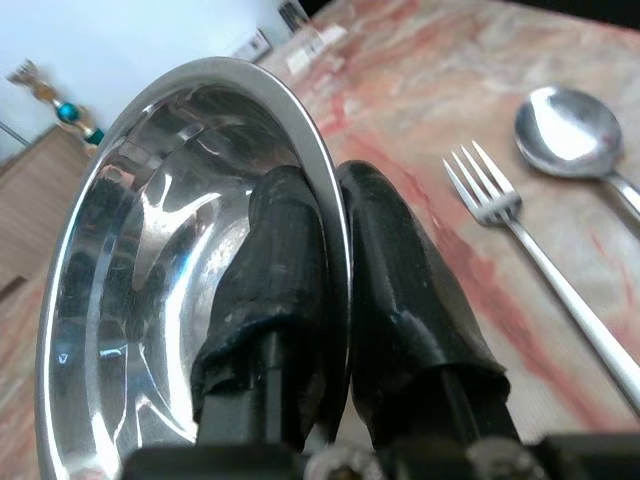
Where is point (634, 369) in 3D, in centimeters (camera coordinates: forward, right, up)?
(12.7, 10.0, -4.3)

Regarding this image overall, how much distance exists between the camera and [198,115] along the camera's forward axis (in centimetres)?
14.2

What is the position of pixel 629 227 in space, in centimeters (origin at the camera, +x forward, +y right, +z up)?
(15.5, 12.0, 0.2)

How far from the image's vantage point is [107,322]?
17.3cm

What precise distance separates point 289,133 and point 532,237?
0.139 meters

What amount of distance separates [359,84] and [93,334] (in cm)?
35.2

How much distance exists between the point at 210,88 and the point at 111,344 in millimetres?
116

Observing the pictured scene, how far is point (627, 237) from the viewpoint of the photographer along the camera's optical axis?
0.504 feet

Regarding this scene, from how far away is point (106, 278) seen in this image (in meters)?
0.175

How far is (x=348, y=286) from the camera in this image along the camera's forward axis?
67 mm

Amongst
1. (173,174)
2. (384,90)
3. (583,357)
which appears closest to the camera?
(583,357)

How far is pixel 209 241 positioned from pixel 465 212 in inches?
5.13

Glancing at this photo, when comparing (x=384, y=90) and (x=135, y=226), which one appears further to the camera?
(x=384, y=90)

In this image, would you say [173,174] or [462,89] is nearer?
[173,174]

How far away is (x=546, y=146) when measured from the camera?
0.629 feet

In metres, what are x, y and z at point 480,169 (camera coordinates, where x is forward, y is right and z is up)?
(0.218, 0.088, 0.034)

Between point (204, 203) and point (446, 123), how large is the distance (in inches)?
7.31

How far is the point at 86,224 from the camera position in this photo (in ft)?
0.559

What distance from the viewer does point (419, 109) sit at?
31.3 cm

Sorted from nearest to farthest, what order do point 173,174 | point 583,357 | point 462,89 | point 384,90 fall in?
point 583,357 → point 173,174 → point 462,89 → point 384,90

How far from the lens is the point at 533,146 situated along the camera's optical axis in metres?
0.196

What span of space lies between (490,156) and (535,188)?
0.132ft

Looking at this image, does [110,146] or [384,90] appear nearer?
[110,146]
